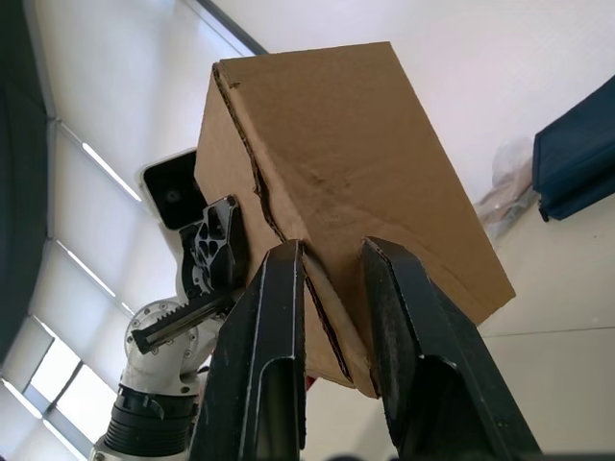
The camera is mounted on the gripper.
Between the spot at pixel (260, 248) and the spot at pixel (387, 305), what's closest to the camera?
The spot at pixel (387, 305).
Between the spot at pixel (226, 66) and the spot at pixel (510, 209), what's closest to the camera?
The spot at pixel (226, 66).
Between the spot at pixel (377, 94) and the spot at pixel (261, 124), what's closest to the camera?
The spot at pixel (261, 124).
